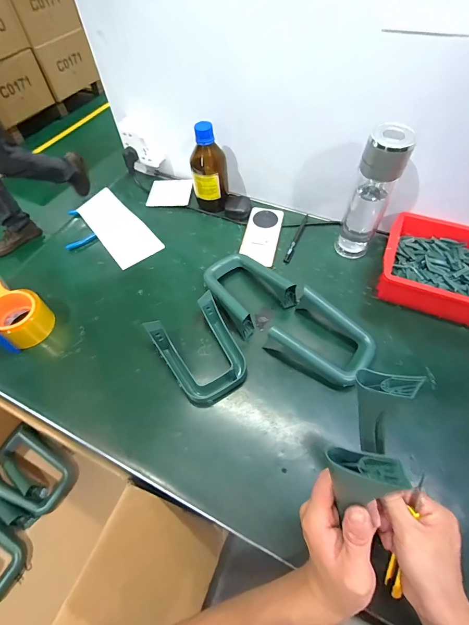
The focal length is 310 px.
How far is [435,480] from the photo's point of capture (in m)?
0.438

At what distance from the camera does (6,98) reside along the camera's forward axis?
2058mm

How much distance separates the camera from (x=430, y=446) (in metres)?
0.453

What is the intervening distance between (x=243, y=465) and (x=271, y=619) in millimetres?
173

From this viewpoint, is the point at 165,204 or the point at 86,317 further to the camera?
the point at 165,204

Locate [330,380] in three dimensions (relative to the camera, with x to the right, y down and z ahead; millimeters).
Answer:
(154, 110, 495)

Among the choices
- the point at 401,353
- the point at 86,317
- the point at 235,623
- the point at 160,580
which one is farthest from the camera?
the point at 86,317

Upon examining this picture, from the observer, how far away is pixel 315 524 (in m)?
0.279

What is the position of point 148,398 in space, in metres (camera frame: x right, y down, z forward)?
(-0.140, 0.141, 0.503)

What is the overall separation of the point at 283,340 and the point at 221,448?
18.8 cm

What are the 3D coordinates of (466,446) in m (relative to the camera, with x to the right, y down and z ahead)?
(0.339, 0.196, 0.452)

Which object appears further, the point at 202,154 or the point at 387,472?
the point at 202,154

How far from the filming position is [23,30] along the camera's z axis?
196.0cm

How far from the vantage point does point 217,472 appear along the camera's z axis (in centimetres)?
44.0

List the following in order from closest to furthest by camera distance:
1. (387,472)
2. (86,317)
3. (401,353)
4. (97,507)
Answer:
(387,472) < (401,353) < (86,317) < (97,507)

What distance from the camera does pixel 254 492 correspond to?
0.427m

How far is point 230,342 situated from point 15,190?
1.994 meters

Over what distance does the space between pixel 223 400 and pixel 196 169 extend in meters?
0.482

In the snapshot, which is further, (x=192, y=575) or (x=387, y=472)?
(x=192, y=575)

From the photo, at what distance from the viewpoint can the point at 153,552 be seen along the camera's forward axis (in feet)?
1.432

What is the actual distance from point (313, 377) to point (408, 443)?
0.534 feet

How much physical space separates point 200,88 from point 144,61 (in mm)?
120

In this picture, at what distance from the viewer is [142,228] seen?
2.338ft
